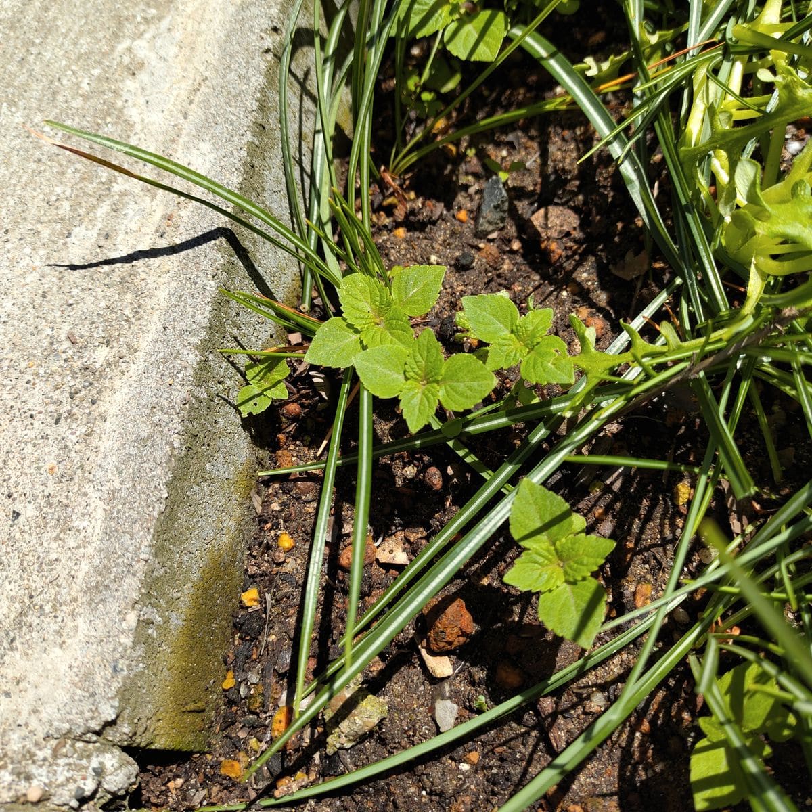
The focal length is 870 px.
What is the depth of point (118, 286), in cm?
32.3
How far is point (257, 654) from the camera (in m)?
0.335
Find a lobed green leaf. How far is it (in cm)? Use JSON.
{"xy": [574, 610], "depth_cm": 27.8}
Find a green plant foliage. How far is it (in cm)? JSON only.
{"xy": [557, 564], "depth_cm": 28.8}
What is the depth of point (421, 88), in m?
0.406
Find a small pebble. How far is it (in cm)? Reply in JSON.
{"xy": [492, 207], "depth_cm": 39.1}
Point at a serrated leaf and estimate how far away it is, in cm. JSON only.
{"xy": [541, 515], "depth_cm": 28.7}
